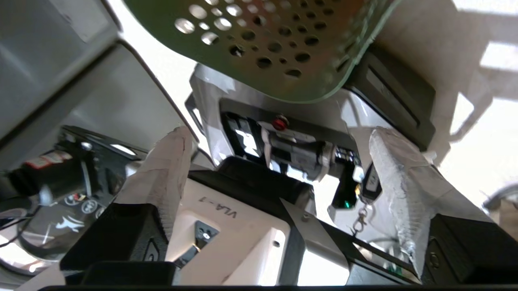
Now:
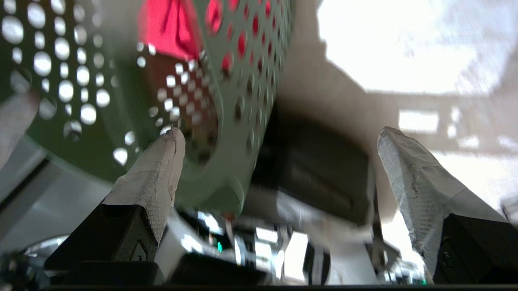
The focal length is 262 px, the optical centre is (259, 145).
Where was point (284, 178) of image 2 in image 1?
[359, 78]
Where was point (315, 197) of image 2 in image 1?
[385, 106]
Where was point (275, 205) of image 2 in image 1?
[341, 107]
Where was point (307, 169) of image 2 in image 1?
[380, 79]
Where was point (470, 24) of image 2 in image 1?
out of view
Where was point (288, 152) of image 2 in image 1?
[364, 56]
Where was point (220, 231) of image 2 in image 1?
[255, 153]
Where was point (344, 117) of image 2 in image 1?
[418, 43]
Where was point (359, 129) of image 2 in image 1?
[431, 60]
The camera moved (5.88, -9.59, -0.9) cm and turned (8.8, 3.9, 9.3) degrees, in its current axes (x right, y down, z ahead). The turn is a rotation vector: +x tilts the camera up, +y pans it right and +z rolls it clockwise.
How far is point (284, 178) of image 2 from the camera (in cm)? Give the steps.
Same point in image 1: (359, 78)
Lens distortion: small
With the camera's turn undone = (359, 78) rotated by (-8.8, -3.9, -9.3) degrees = (328, 107)
Disparity in y = 107 - 178 = -71 px
Pixels from centre = 107 - 145 = -38 px
Depth = (focal length · move down - pixels from centre · move ahead) / disparity = (262 · (-9.59) - (-38) · (-0.9)) / (-71) = (-2512.58 - 34.2) / (-71) = -2546.78 / (-71) = 35.9 cm
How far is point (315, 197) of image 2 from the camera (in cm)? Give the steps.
Same point in image 1: (385, 106)
Lens distortion: small
With the camera's turn undone = (385, 106) rotated by (-8.8, -3.9, -9.3) degrees = (358, 129)
Disparity in y = 129 - 197 = -68 px
Pixels from centre = 129 - 145 = -16 px
Depth = (focal length · move down - pixels from centre · move ahead) / disparity = (262 · (-9.59) - (-16) · (-0.9)) / (-68) = (-2512.58 - 14.4) / (-68) = -2526.98 / (-68) = 37.2 cm
